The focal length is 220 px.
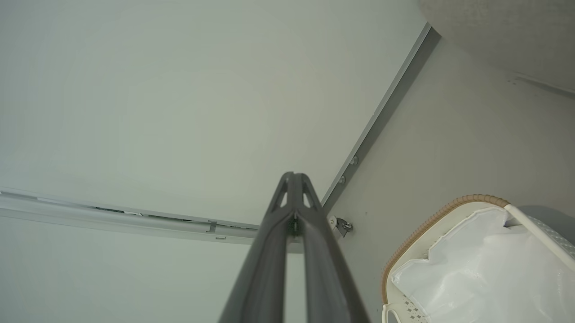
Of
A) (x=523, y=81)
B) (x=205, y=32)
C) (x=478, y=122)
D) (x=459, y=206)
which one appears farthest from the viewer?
(x=205, y=32)

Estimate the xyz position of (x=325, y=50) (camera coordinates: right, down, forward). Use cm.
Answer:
(9.5, -27.2, 53.8)

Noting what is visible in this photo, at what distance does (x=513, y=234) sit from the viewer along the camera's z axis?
0.290 metres

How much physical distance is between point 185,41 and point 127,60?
0.493ft

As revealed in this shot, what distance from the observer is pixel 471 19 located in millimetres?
212

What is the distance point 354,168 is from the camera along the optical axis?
810 mm

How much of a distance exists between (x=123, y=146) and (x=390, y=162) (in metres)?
0.782

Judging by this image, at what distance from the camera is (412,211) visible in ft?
1.752

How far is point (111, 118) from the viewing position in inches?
22.71

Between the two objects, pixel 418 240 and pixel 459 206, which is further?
pixel 418 240

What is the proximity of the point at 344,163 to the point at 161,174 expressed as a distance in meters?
0.604

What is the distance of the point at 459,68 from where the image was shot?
0.485 metres

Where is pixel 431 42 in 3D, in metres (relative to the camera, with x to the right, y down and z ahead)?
(0.385, -0.316, 0.569)

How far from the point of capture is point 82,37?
46.5cm

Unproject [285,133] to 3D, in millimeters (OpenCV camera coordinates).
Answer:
(-4, -81, 662)

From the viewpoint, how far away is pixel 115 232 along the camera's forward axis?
643 mm

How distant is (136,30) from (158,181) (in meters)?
0.442

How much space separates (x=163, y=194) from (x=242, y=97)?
453 mm

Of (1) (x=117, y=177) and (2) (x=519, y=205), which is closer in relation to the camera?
(2) (x=519, y=205)

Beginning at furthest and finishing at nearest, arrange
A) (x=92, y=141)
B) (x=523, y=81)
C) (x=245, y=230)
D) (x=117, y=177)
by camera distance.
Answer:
(x=245, y=230) → (x=117, y=177) → (x=92, y=141) → (x=523, y=81)

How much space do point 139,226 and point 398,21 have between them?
922mm

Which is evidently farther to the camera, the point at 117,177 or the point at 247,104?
the point at 117,177

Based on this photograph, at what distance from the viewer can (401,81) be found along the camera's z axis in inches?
25.73
